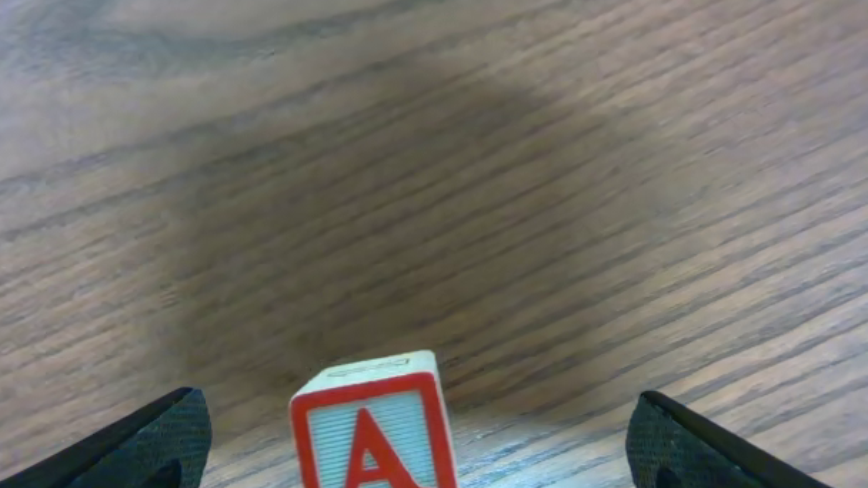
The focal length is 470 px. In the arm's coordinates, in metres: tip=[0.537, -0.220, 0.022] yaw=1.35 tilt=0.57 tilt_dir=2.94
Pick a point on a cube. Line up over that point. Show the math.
Cube: pixel (376, 438)
Where the gripper would land: (410, 414)
Gap right in the image: about -0.006 m
Gap up in the image: about -0.003 m
Image right, in the arm's axes = (cos(yaw), sin(yaw)) = (cos(1.35), sin(1.35)) = (0.219, 0.976)
Image up, in the arm's axes = (-sin(yaw), cos(yaw)) = (-0.976, 0.219)
Move = gap right * image right + gap up * image up = -0.006 * (0.219, 0.976) + (-0.003) * (-0.976, 0.219) = (0.002, -0.007) m
New position = tip + move = (0.537, -0.220) + (0.002, -0.007) = (0.539, -0.227) m
Length of the move = sqrt(0.002^2 + (-0.007)^2) = 0.007 m
Lined up already (within 0.02 m)? 0.007 < 0.02, so yes
